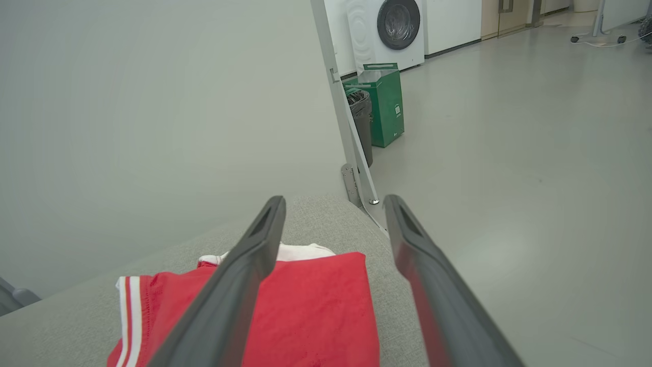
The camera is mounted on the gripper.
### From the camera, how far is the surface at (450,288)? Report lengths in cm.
6.5 cm

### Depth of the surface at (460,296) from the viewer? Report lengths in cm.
6.3 cm

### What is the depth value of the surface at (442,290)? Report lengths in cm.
6.5 cm

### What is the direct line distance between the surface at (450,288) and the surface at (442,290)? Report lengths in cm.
0.2 cm

